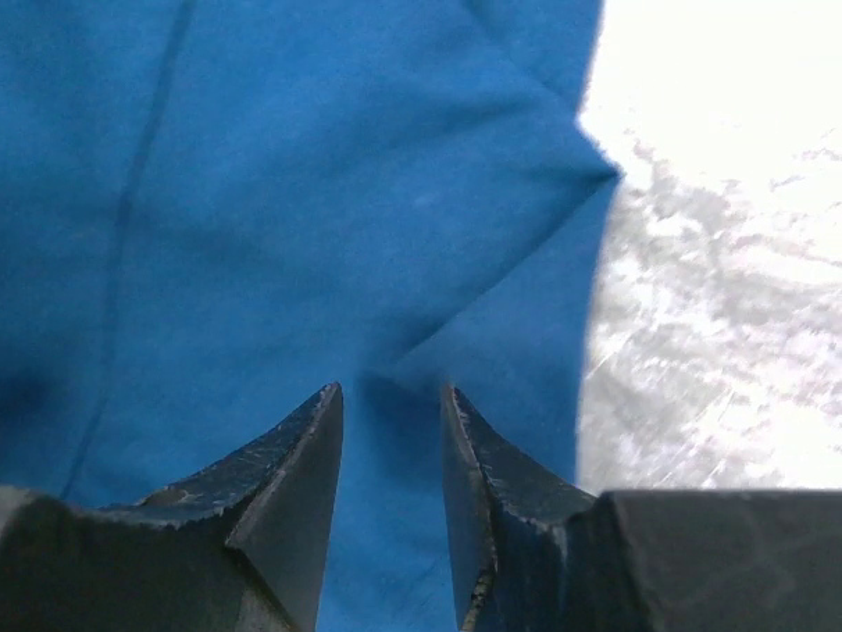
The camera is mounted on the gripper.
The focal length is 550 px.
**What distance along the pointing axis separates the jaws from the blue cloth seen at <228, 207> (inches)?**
1.8

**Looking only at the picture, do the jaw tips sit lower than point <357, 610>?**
nope

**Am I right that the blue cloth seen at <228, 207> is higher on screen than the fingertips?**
yep

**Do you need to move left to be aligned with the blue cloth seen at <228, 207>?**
yep

